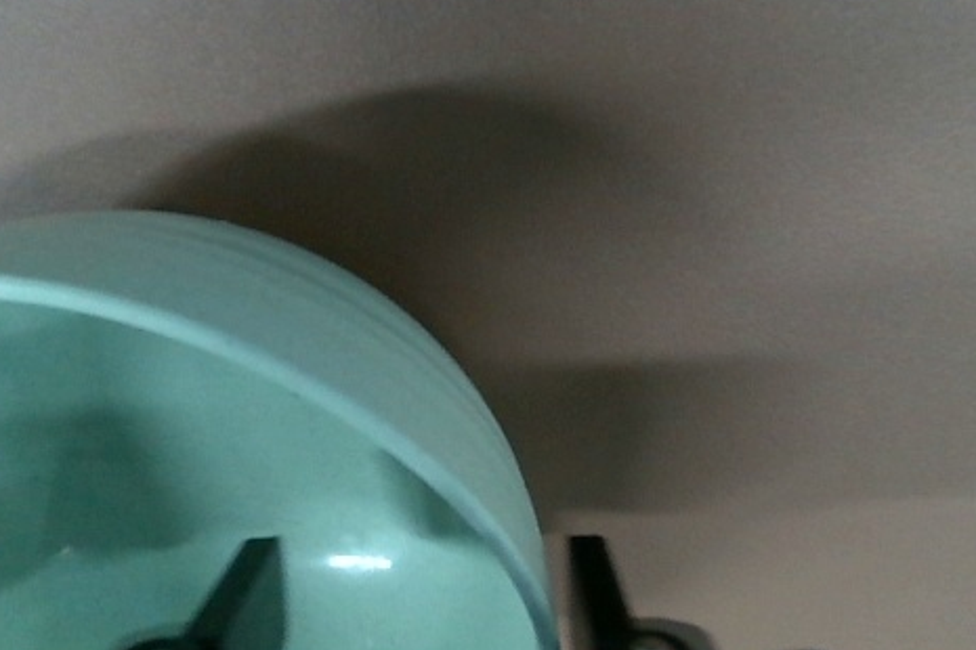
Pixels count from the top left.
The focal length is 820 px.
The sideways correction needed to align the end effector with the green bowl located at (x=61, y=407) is 0.07 meters left.
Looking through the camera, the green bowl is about 0.16 meters away.
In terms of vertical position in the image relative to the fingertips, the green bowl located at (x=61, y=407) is further up.
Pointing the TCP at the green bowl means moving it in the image up.
